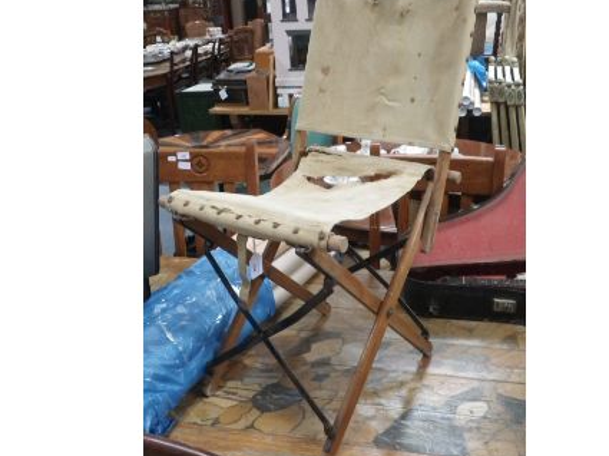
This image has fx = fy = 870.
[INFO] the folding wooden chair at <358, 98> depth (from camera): 1.69 meters
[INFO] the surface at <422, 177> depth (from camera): 1.60 meters
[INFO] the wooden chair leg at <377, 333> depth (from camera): 1.45 meters
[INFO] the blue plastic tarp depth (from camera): 1.59 meters
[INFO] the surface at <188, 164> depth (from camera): 1.96 meters
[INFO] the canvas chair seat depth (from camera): 1.57 meters
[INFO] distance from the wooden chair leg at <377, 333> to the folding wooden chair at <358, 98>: 0.48 meters
